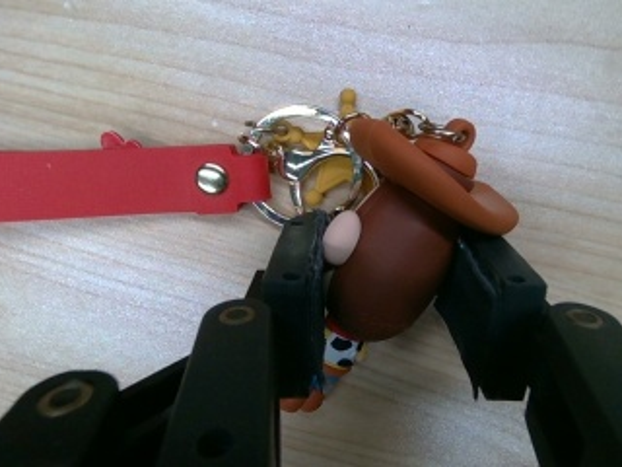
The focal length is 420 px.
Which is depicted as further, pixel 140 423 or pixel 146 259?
pixel 146 259

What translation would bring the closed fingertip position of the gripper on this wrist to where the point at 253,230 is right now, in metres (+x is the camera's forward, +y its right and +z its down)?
(0.000, -0.034, -0.007)

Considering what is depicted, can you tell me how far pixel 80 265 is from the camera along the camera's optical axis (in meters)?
0.115

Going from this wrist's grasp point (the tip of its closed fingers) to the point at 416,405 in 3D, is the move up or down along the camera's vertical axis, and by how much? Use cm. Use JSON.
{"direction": "down", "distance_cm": 3.9}

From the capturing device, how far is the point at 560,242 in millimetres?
106

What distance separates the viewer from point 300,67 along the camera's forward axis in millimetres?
109

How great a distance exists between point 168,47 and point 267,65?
0.026m

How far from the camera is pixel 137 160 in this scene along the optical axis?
103 millimetres

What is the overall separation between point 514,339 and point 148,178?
0.086 m

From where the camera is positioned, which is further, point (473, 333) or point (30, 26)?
point (30, 26)

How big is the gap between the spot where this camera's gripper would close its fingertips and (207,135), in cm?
5.5

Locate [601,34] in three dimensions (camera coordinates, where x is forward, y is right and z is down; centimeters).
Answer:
(10.4, 7.6, -5.2)

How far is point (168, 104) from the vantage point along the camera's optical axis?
11.2 cm

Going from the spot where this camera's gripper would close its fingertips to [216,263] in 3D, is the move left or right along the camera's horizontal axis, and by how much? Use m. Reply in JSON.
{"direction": "left", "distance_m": 0.043}

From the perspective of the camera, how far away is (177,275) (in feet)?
0.371

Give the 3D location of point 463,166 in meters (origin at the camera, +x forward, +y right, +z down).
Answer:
(0.079, 0.029, -0.013)

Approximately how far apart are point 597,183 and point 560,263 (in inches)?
0.92

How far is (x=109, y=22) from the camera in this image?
0.112 metres

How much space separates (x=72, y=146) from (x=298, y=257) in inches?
2.92

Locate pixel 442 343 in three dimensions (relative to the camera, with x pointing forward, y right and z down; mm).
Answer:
(109, 35, 29)

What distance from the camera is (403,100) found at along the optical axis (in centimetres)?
10.8

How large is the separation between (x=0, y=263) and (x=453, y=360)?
121 millimetres

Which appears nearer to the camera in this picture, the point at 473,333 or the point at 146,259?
the point at 473,333

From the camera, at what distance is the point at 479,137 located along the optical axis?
0.350 feet
